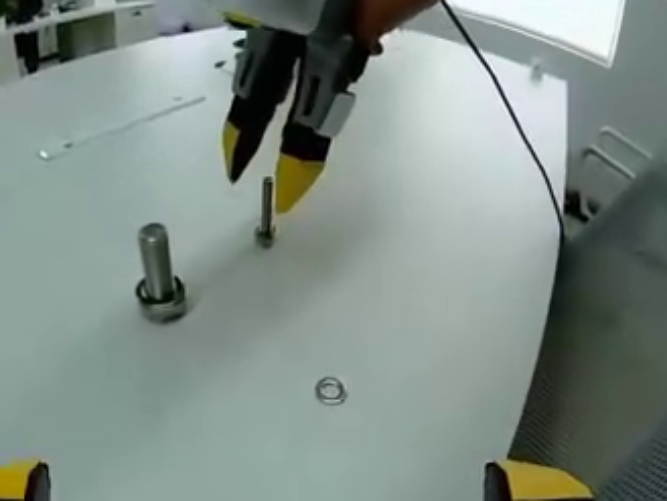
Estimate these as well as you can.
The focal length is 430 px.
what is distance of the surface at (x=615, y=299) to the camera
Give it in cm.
32.9 centimetres.
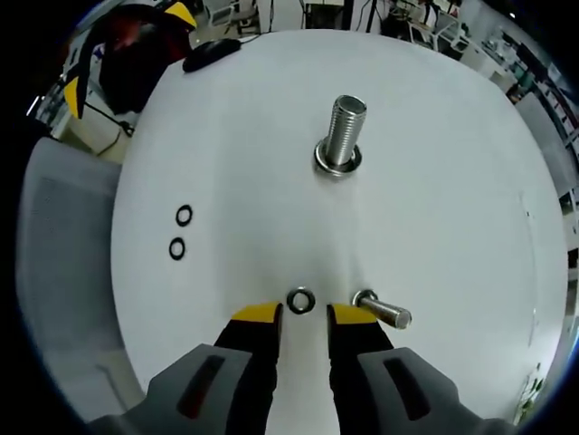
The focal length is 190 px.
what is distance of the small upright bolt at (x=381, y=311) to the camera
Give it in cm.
8.6 centimetres.
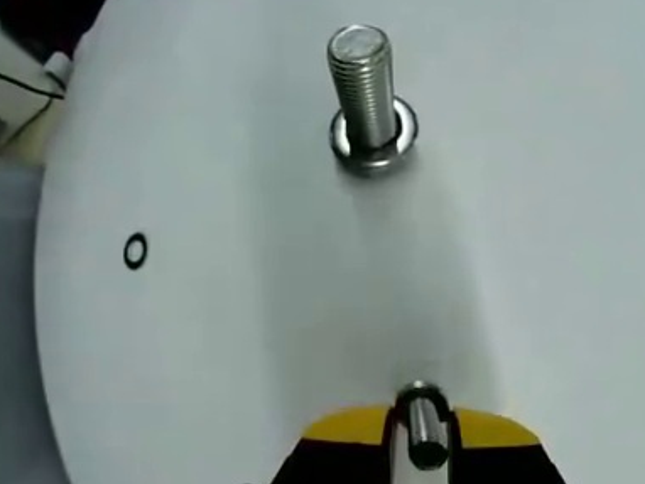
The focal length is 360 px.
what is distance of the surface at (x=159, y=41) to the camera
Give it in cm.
21.8 centimetres.
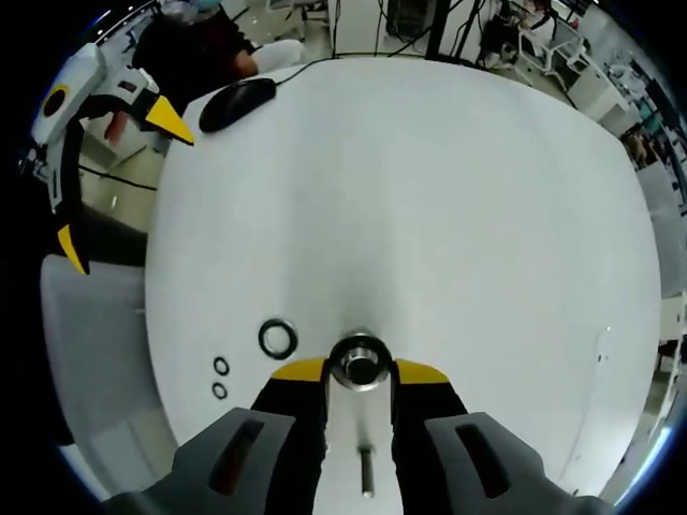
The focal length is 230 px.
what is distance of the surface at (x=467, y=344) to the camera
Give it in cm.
16.8 centimetres.
